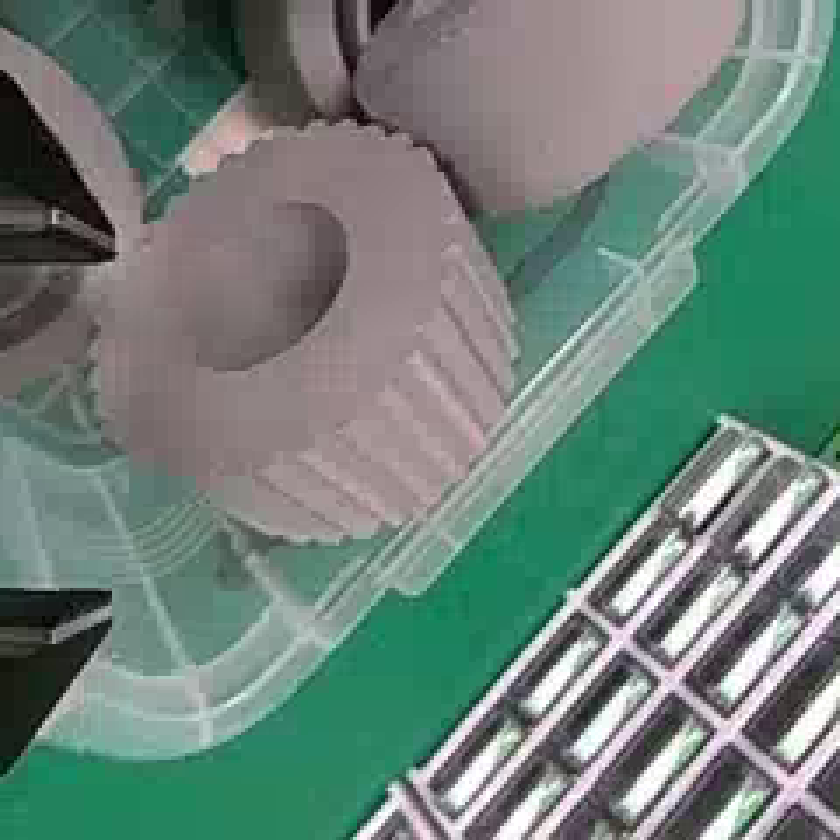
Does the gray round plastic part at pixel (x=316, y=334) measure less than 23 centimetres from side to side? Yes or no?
yes

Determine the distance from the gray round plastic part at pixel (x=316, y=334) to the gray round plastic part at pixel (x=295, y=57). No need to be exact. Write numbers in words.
nine centimetres

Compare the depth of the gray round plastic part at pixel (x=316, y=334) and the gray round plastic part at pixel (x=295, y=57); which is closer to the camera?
the gray round plastic part at pixel (x=316, y=334)

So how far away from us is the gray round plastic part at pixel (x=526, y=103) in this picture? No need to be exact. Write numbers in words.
seventeen centimetres

